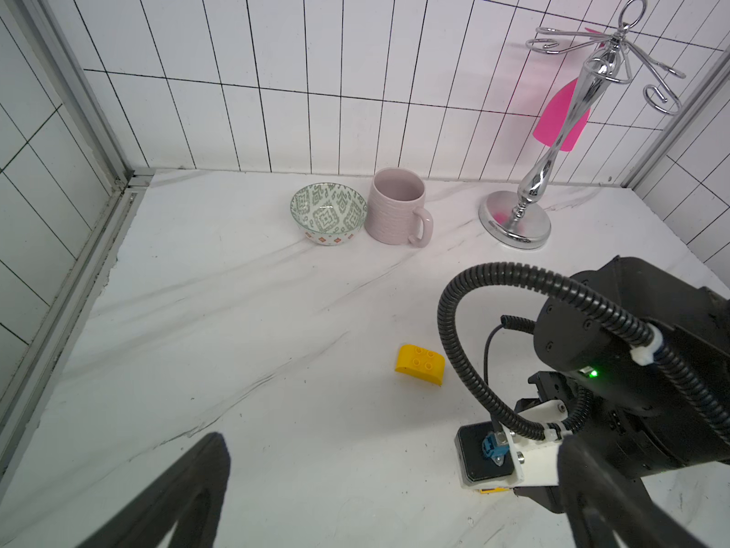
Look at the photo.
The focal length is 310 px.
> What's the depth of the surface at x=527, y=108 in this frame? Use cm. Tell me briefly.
The surface at x=527, y=108 appears at a camera distance of 60.3 cm.
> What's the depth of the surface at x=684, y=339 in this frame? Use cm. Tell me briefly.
The surface at x=684, y=339 appears at a camera distance of 12.4 cm.
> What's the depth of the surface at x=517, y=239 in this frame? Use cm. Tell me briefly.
The surface at x=517, y=239 appears at a camera distance of 55.3 cm.
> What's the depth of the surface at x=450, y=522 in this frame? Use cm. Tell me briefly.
The surface at x=450, y=522 appears at a camera distance of 30.2 cm.
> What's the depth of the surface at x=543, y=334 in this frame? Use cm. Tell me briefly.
The surface at x=543, y=334 appears at a camera distance of 17.9 cm.
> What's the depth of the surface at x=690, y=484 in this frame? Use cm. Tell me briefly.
The surface at x=690, y=484 appears at a camera distance of 33.5 cm.
